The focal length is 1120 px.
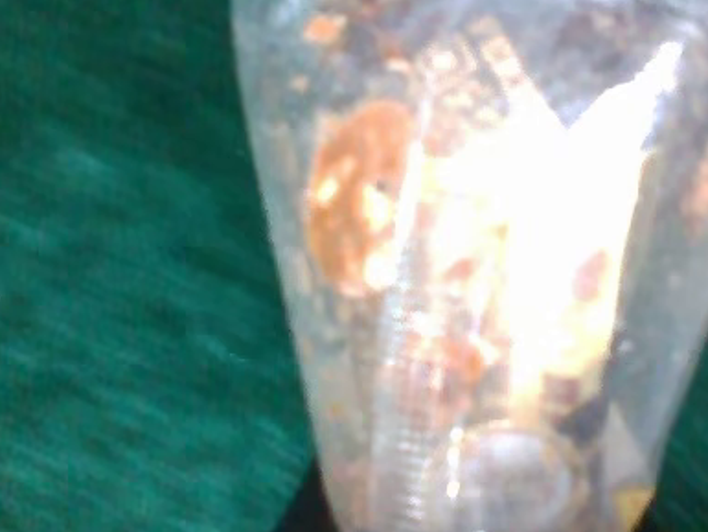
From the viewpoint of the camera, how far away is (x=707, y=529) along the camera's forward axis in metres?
0.23

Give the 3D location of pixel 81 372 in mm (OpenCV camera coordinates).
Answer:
(-51, 20, 216)

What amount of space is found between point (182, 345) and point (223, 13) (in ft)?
0.20

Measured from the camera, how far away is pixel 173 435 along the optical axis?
8.65 inches

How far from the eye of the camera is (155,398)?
218 millimetres

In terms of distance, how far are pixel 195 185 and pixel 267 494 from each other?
6.2cm

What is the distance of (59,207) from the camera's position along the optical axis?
0.21 meters

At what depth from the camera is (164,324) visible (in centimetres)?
21.5

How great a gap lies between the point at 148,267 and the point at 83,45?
4.2 centimetres

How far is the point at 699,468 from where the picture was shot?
22.9 cm

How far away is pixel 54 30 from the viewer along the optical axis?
0.20 meters

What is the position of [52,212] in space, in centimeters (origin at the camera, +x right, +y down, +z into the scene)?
(-5.5, -1.0, 20.9)

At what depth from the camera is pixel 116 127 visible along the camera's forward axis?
20.6 centimetres

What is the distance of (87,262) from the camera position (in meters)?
0.21

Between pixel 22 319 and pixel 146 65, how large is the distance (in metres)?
0.05

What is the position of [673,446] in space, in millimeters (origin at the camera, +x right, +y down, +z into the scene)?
(65, 37, 227)

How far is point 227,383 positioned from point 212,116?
0.05 m

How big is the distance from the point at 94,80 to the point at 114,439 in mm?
68
